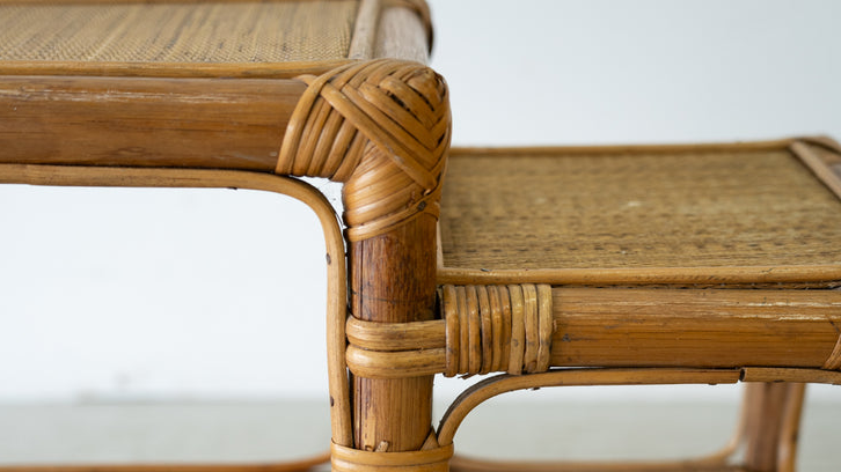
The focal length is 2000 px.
So how far away from us is the bamboo leg @ [762, 458] in this picture? Roughly is fine.
Answer:
127 centimetres
Guess how far the woven corner wrapping @ [373, 140] is from the lens. Roughly is fine.
Answer:
87 centimetres
What's the depth to the surface at [406, 305]? Roughly is fine.
Answer:
90 centimetres
What's the camera depth reading for the surface at [311, 182]? Roughly is fine.
Answer:
90 centimetres
So is the surface at [2, 147] further from the camera than 110 centimetres, would you say? (Y/N)
Answer:
N
